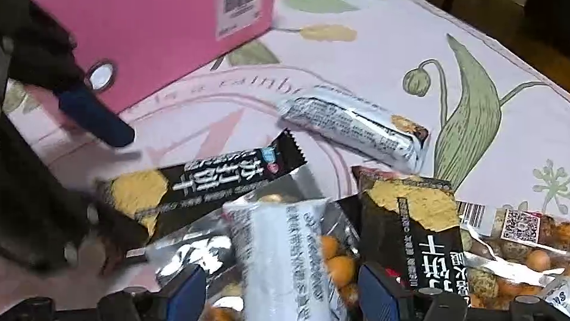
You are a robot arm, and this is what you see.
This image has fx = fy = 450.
(1) To tow the noodle packet @ 353,122 over to the black packet @ 165,200, which way should the robot drag it, left or right?
Solution: Left
(2) Explaining to a person looking back at the camera: is the noodle packet @ 353,122 on their left or right relative to the black packet @ 165,200?
Solution: Left
(3) Suppose the photo is turned upside down. Does the noodle packet @ 353,122 end up nearer the bottom than the black packet @ 165,200?
Solution: Yes
